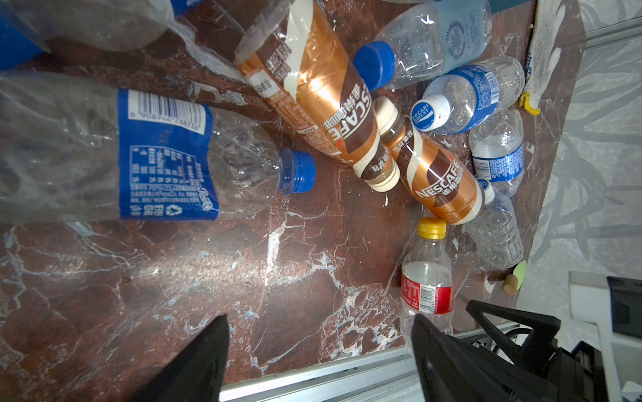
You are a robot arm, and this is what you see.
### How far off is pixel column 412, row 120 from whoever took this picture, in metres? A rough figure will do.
0.23 m

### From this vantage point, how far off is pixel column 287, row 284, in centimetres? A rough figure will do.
21 cm

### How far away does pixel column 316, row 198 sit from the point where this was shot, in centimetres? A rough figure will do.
21 cm

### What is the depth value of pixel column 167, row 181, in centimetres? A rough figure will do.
11 cm

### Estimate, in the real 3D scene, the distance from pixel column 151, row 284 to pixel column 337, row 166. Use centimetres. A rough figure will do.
17 cm

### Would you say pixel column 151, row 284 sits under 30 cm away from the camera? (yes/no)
yes

